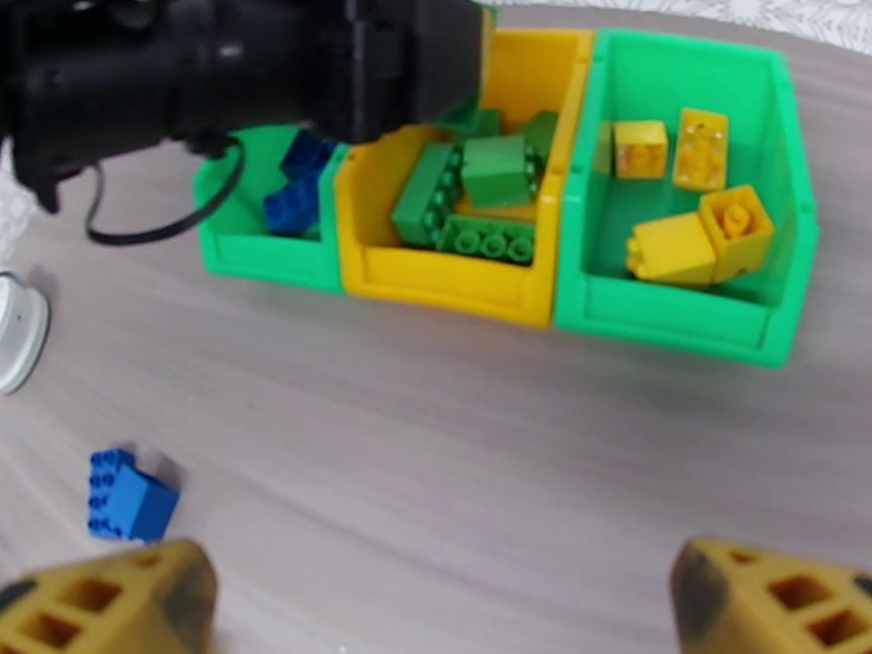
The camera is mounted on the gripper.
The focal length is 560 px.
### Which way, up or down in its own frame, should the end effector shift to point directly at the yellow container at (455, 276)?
down

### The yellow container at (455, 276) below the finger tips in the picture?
no

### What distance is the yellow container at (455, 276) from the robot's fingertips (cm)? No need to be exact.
20

